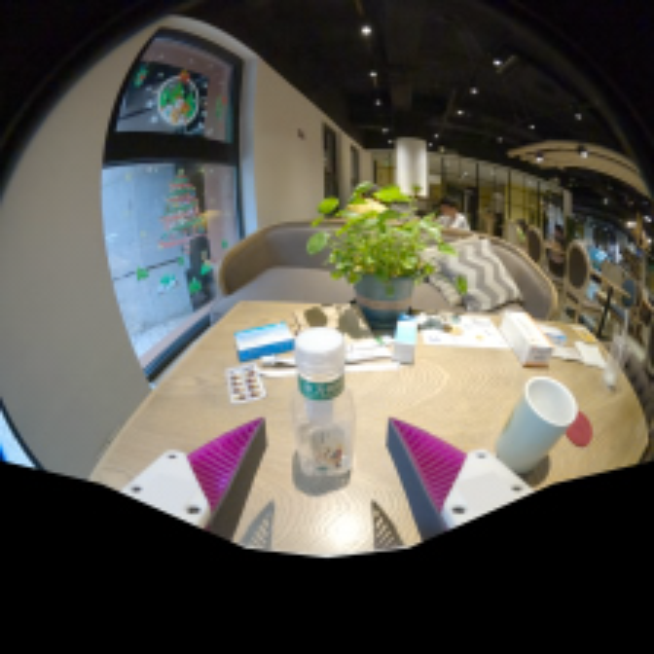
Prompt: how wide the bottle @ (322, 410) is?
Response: Probably around 5.0 centimetres.

